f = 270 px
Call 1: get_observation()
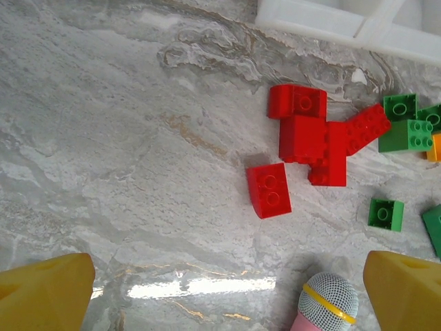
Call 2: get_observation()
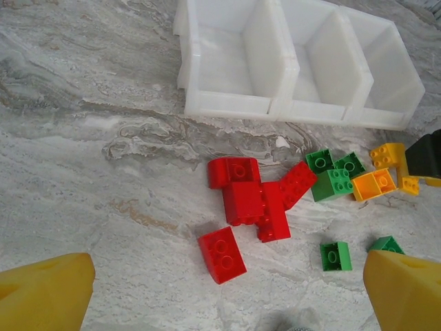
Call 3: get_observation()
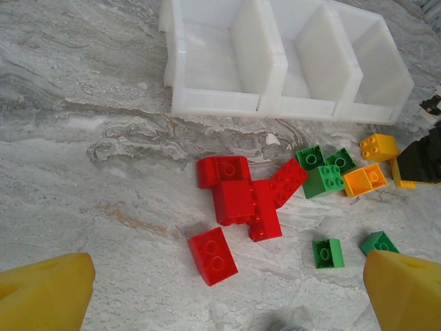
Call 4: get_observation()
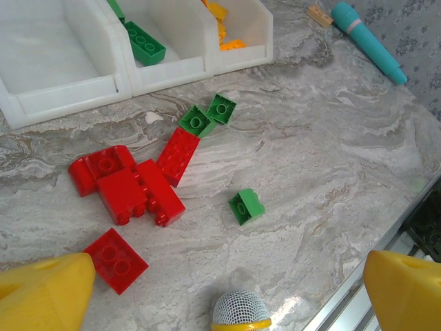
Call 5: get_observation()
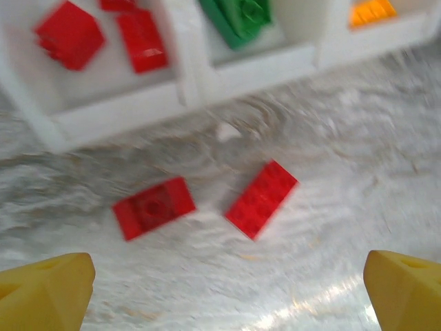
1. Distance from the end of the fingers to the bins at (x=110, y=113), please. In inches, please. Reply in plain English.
approx 6.1 inches
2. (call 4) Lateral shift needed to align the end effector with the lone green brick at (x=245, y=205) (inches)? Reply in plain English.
Best guess: 0.8 inches right.
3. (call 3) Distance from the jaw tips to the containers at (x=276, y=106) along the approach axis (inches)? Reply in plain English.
Roughly 10.6 inches.
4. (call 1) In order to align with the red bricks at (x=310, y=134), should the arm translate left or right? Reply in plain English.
Right, as far as I can tell.
